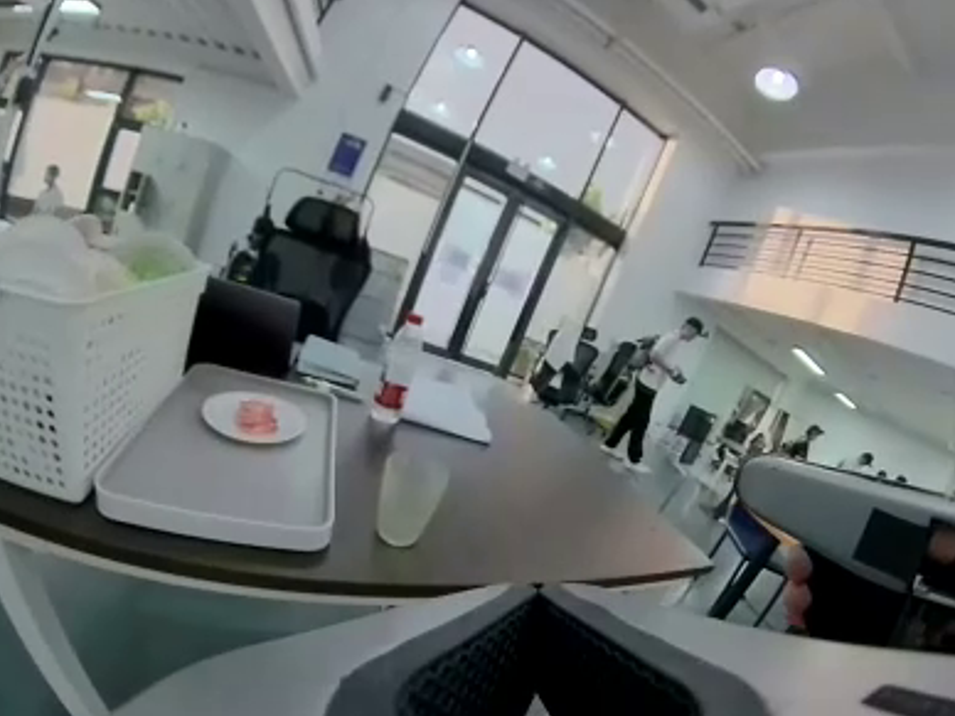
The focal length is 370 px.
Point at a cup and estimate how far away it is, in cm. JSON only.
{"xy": [407, 498], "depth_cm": 41.8}
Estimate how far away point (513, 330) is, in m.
4.987
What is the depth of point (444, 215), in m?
4.107
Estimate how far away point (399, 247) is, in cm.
403.5
